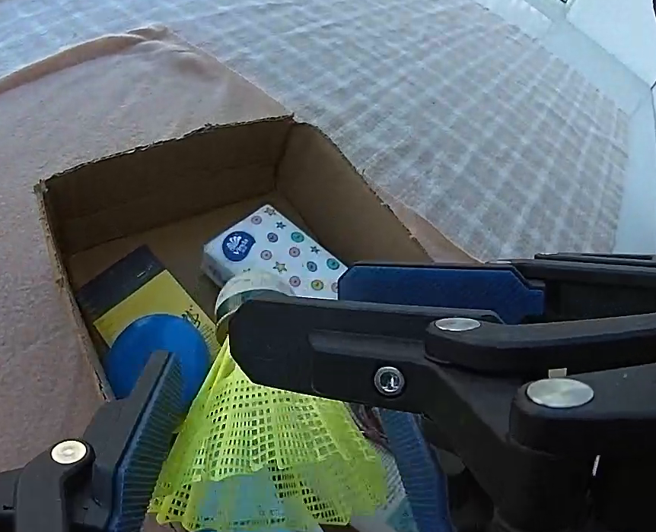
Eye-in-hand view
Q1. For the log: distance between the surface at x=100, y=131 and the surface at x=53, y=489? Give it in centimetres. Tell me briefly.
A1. roughly 31.2 centimeters

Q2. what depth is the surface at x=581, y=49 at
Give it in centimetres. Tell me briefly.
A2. Approximately 90.4 centimeters.

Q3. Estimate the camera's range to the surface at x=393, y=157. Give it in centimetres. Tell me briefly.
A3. Maybe 40.0 centimeters.

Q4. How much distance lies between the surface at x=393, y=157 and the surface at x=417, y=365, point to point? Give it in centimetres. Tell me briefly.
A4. About 34.9 centimeters apart.

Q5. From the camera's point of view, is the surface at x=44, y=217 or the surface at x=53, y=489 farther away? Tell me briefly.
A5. The surface at x=44, y=217 sits farther back.

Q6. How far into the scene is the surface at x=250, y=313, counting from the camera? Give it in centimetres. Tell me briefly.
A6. Its depth is about 9.4 centimeters.

